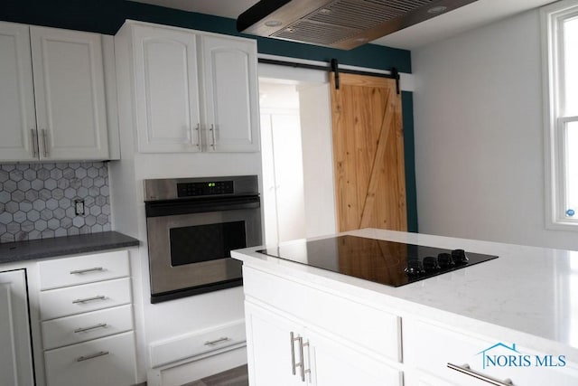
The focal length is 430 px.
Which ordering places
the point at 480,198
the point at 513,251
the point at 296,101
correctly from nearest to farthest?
1. the point at 513,251
2. the point at 480,198
3. the point at 296,101

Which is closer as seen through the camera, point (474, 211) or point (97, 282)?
point (97, 282)

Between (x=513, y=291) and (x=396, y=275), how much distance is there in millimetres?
323

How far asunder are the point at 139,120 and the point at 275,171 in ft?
12.7

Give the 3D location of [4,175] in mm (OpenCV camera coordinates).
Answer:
(-1731, -104, 2641)

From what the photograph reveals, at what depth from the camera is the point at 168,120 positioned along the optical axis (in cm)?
253

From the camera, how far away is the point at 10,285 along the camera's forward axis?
2.15m

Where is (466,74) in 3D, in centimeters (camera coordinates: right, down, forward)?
(159, -106, 390)

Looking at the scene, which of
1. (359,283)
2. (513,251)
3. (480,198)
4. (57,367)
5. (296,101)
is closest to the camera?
(359,283)

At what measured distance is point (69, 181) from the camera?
2.84 meters

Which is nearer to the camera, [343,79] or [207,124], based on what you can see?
[207,124]

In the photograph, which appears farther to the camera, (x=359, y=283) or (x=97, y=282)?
(x=97, y=282)

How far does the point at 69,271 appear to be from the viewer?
7.54 feet

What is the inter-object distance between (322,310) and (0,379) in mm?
1781

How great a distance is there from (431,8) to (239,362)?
233 centimetres

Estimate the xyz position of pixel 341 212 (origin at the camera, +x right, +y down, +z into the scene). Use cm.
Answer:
(47, 18, 386)

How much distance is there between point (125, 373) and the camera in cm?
246

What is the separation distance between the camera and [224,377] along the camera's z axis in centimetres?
267

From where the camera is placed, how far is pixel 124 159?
2625mm

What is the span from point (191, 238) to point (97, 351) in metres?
0.78

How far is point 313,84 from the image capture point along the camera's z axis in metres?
3.84

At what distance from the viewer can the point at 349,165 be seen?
3.93 metres

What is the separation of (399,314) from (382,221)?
3.11 metres
